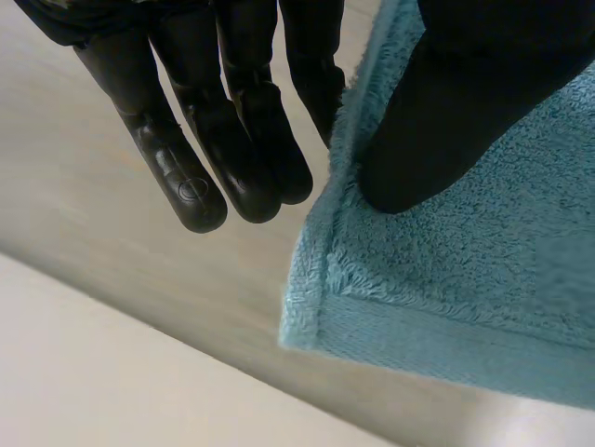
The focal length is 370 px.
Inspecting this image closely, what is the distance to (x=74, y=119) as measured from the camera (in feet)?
1.652

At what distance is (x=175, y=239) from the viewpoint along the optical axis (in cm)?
50.9

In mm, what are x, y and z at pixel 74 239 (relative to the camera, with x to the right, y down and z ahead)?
(-314, 19, 509)

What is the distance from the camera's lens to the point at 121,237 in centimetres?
51.1

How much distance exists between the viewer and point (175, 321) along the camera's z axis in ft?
1.640

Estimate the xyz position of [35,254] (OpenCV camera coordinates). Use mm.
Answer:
(-367, 39, 505)

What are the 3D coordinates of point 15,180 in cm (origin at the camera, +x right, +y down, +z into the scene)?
(-39.6, -6.5, 50.6)

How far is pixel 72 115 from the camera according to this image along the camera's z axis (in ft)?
1.653

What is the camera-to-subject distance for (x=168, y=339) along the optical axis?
0.497 metres

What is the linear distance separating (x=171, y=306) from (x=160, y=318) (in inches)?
0.84

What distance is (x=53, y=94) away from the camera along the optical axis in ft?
1.658

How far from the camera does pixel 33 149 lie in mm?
504

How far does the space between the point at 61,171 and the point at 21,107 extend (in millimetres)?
105

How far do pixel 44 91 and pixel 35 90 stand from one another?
0.038 ft

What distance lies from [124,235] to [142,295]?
3.51 inches

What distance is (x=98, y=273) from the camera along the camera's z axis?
1.659 ft

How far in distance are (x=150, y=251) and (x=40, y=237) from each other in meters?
0.156
